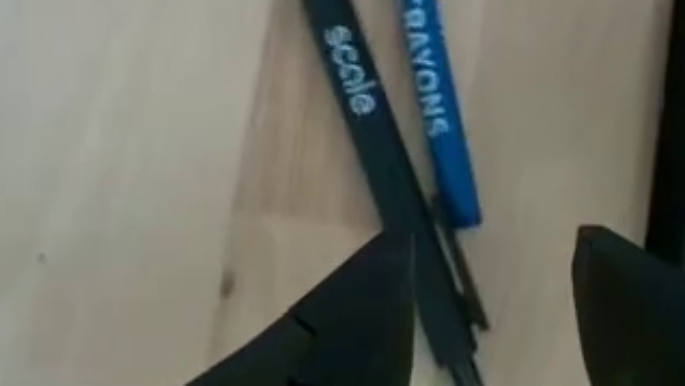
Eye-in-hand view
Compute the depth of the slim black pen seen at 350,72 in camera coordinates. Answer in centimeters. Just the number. 14.0
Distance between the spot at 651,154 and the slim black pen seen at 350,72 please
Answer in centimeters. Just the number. 7.7
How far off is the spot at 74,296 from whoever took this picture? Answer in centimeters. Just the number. 14.0
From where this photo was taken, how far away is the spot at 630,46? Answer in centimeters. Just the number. 15.9
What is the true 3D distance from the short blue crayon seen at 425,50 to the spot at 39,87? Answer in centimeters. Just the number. 7.5
